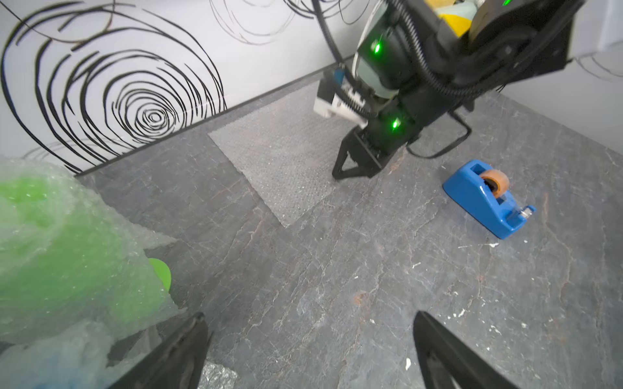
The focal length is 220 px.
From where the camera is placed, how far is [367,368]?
25.1 centimetres

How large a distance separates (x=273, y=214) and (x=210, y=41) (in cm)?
32.7

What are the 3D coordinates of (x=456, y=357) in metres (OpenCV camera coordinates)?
(0.046, 0.047, 0.068)

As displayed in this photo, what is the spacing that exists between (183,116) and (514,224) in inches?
24.06

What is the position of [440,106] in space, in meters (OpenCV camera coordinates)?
(0.134, -0.085, 0.223)

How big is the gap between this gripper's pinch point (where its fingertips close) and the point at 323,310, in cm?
20.6

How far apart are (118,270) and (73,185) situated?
7.1 centimetres

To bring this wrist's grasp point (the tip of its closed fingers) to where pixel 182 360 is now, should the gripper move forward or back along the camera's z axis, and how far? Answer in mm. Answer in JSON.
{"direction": "back", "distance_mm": 19}

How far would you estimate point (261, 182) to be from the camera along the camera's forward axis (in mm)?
377

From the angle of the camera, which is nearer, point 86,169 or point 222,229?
point 222,229

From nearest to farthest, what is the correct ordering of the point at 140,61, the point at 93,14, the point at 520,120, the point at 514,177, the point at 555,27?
the point at 555,27 → the point at 93,14 → the point at 140,61 → the point at 514,177 → the point at 520,120

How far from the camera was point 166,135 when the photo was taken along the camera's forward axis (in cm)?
44.2

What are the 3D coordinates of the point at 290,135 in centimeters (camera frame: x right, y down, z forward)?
(-3.8, -11.6, 44.6)

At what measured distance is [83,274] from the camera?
0.521 ft

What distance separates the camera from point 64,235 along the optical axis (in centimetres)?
14.4

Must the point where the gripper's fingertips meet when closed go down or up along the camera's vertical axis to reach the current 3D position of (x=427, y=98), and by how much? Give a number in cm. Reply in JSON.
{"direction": "up", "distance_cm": 14.4}

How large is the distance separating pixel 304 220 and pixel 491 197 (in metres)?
0.294

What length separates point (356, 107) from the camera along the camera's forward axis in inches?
10.84

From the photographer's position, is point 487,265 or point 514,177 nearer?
point 487,265

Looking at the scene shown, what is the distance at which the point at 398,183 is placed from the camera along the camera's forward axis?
0.394 metres

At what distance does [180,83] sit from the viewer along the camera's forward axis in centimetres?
41.1

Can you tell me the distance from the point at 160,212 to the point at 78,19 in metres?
0.260

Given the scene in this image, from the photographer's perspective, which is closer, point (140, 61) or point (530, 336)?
point (530, 336)

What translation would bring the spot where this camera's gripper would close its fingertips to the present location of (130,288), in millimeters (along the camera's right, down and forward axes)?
(-163, 29, 103)

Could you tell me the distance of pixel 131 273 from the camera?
0.634 feet

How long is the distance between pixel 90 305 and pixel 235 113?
1.284 feet

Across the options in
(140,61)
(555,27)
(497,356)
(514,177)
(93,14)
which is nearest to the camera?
(555,27)
